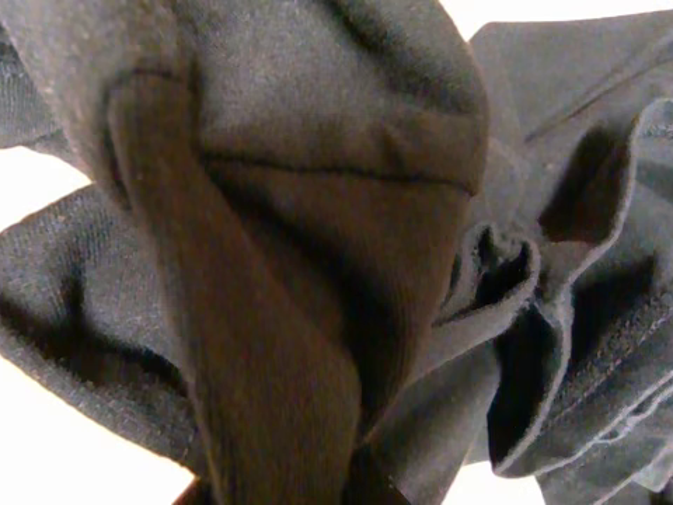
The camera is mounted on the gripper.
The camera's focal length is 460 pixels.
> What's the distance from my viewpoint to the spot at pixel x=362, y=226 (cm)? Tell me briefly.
Looks like 10.8 cm.
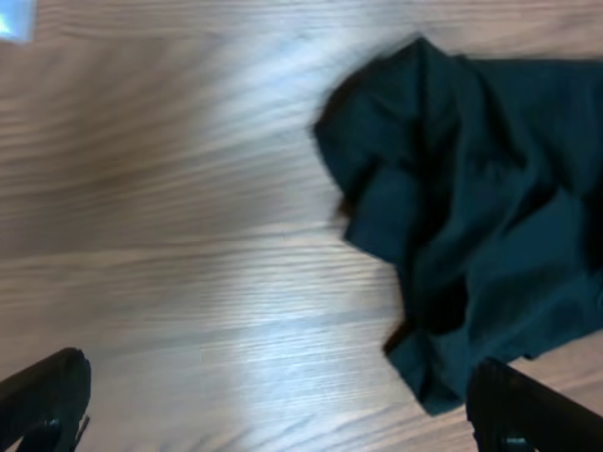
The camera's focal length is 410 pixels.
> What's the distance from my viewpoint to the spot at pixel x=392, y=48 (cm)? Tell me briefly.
Looks like 25.7 cm.
